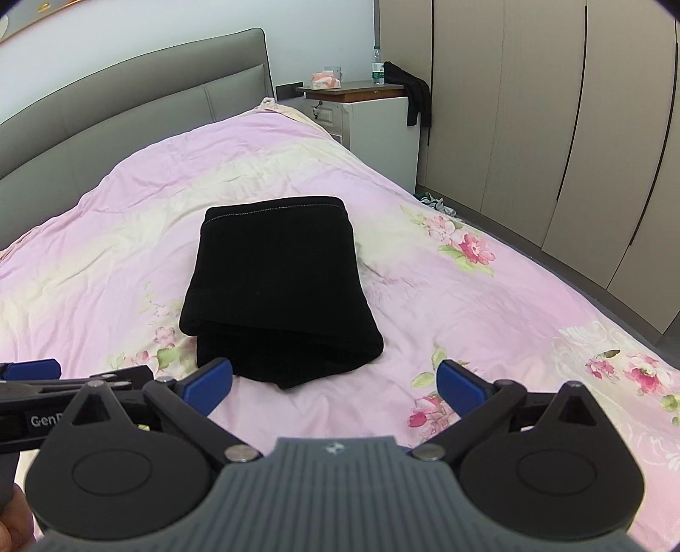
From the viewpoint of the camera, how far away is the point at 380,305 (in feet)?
1.43

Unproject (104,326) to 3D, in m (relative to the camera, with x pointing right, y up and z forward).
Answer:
(-0.387, -0.066, 0.425)

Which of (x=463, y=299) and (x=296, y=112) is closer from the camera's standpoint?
(x=463, y=299)

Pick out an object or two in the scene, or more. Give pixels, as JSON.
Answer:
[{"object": "floor", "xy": [510, 240]}]

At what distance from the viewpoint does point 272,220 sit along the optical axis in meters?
0.47

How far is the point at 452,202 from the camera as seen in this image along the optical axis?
178.4 centimetres

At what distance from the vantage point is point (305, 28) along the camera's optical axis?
4.174 feet

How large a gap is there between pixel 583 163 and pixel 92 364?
1.74 meters

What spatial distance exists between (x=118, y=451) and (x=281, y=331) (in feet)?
1.05

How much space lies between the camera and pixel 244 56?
1.10m

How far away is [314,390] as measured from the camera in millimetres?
358

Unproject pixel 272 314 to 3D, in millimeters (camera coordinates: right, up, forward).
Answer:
(-78, -32, 372)

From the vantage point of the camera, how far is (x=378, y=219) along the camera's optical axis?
57.6cm

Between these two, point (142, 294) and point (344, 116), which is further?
point (344, 116)

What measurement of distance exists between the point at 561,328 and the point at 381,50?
6.112 ft

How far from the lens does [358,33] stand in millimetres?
1443

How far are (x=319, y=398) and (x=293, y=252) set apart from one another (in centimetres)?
19.7

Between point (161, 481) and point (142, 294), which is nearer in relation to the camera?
point (161, 481)
